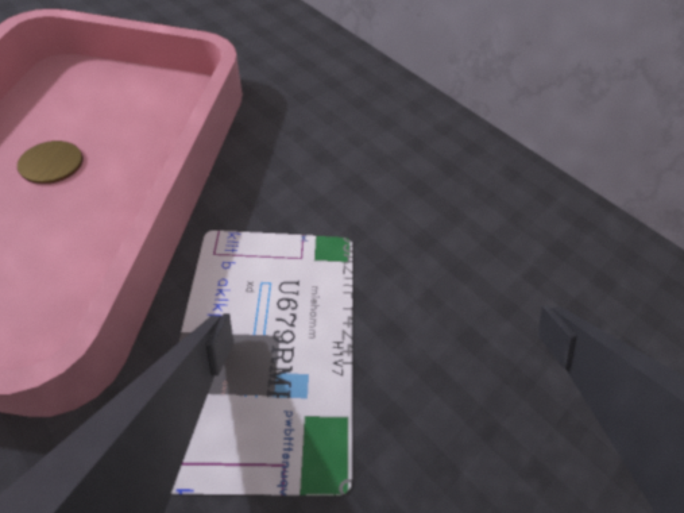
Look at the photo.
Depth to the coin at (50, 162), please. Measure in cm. 16.9 centimetres.
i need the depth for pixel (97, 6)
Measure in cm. 24.3 centimetres.
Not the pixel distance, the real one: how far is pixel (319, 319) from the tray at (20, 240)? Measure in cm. 10.5 centimetres.
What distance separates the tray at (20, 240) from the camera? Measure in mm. 150 millimetres.
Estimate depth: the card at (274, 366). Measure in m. 0.133 metres.
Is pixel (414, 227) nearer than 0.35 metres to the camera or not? Yep.
